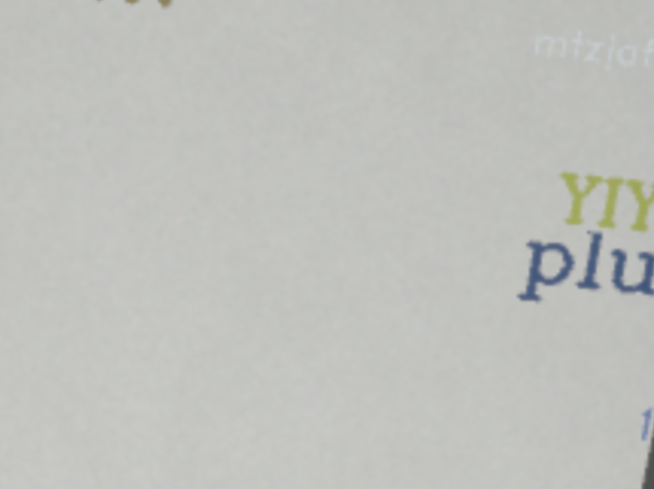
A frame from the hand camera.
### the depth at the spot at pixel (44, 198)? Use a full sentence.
The camera is separated from the spot at pixel (44, 198) by 13.2 centimetres.

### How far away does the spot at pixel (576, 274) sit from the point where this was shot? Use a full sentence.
From the viewpoint of this photo, the spot at pixel (576, 274) is 14.3 centimetres away.

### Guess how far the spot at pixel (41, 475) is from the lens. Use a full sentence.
The photo places the spot at pixel (41, 475) at a depth of 14.1 centimetres.

